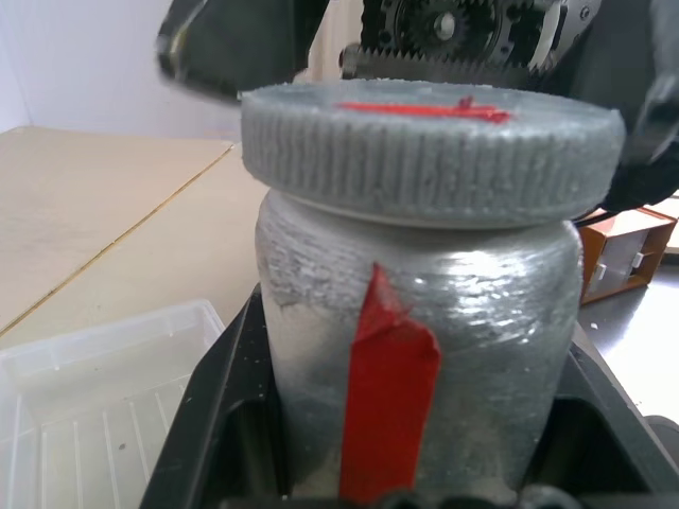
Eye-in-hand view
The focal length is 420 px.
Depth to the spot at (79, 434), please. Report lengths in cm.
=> 20.6cm
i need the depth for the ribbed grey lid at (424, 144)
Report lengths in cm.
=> 4.9cm
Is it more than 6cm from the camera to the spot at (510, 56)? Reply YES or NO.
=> YES
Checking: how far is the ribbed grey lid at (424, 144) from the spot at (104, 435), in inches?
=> 8.9in
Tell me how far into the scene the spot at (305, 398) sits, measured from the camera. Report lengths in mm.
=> 58mm
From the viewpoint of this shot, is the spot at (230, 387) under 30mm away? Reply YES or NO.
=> NO
